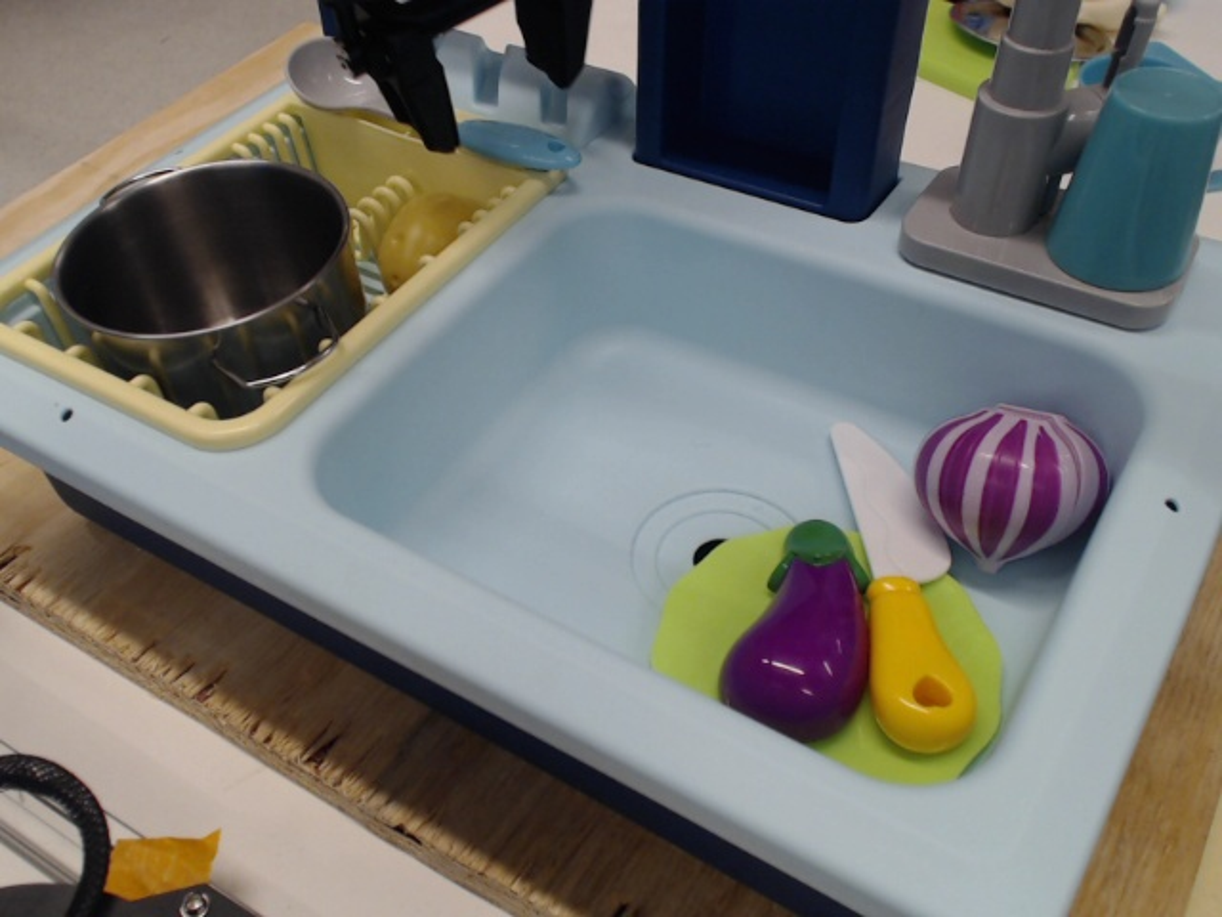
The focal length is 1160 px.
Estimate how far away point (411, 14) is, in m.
0.36
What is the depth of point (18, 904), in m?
0.26
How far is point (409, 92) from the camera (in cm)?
36.8
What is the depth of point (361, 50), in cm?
35.7
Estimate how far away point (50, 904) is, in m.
0.26
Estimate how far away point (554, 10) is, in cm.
39.3
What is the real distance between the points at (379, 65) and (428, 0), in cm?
2.6
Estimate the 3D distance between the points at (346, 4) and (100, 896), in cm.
25.1
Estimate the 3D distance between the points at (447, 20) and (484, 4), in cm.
1.4
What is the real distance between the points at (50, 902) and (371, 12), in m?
0.26
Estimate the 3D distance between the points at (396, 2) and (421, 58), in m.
0.02
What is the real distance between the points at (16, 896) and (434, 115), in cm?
25.5
